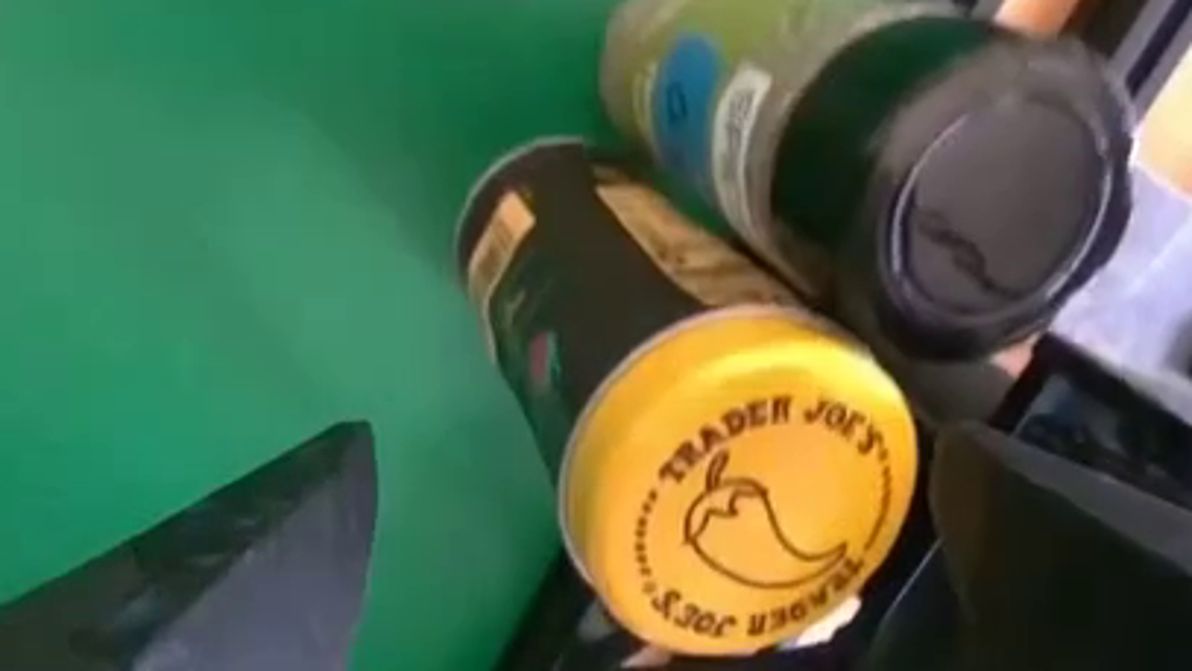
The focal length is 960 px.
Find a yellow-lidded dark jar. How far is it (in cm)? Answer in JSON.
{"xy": [701, 470], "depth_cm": 11.3}
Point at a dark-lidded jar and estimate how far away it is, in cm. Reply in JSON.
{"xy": [891, 133], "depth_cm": 11.8}
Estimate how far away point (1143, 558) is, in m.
0.078
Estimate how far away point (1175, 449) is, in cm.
12.3
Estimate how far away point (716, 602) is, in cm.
11.9
